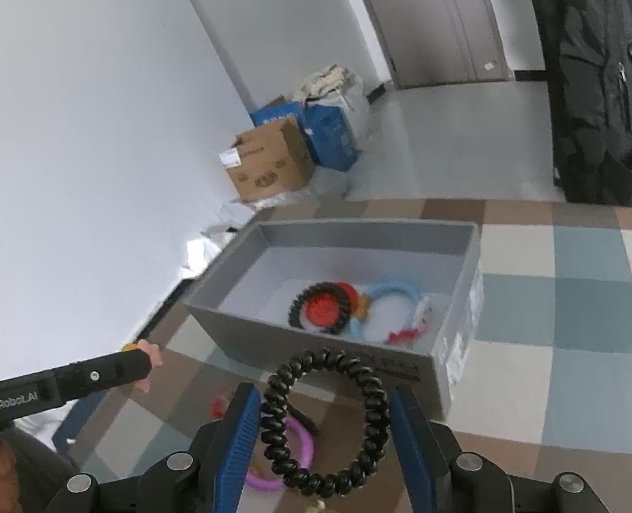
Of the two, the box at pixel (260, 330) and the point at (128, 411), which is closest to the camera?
box at pixel (260, 330)
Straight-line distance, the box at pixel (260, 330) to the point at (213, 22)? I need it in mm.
1481
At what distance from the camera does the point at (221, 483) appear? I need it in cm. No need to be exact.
7
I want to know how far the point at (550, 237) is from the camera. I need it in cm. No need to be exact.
24
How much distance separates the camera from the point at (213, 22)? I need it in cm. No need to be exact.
119
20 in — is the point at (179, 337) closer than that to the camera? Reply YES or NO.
YES
